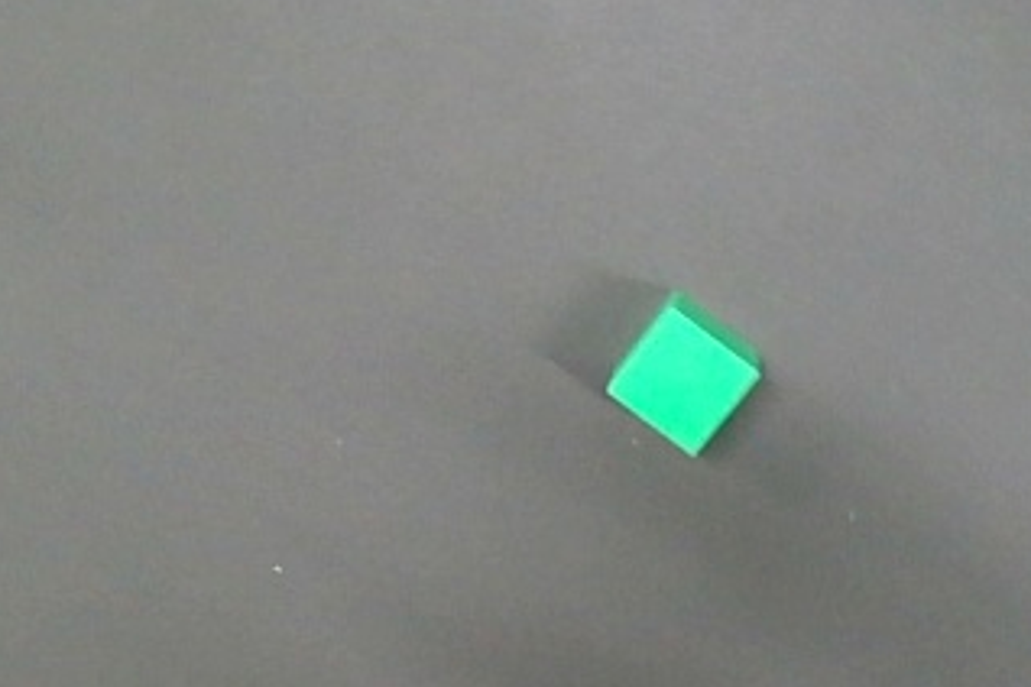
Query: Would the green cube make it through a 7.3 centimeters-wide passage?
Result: yes
